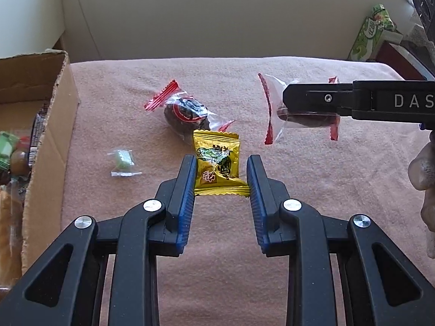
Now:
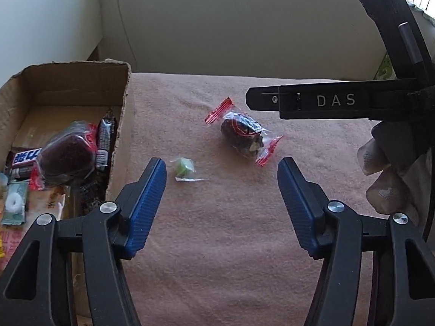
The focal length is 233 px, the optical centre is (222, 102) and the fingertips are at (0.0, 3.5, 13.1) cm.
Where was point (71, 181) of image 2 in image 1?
[10, 181]
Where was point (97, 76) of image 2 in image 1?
[39, 68]
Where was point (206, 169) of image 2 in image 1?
[149, 161]
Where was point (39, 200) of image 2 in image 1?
out of view
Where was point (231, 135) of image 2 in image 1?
[174, 122]
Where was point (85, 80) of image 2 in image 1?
[29, 73]
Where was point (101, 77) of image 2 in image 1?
[42, 69]
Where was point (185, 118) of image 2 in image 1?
[129, 105]
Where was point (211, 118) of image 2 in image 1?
[153, 104]
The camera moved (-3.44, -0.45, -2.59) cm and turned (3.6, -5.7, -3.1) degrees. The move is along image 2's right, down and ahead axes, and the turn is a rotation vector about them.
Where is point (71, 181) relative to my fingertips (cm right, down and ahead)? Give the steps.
In image 1: (10, 181)
Lens distortion: too large to triangulate
Depth by eye ~ 15.0 cm
Right of the camera ~ -12.1 cm
Down from the camera ~ 6.3 cm
From the fingertips = (right, down, depth) - fingertips = (-12.1, 6.3, 15.0) - (0.0, 3.5, 13.1) = (-12.1, 2.8, 1.9) cm
Would the fingertips close on that exact spot? no
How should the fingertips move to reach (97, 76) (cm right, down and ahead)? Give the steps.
In image 1: (39, 68)
Lens distortion: too large to triangulate
Depth by eye ~ 24.7 cm
Right of the camera ~ -14.7 cm
Down from the camera ~ -3.1 cm
From the fingertips = (right, down, depth) - fingertips = (-14.7, -3.1, 24.7) - (0.0, 3.5, 13.1) = (-14.7, -6.6, 11.6) cm
Would the fingertips close on that exact spot? no
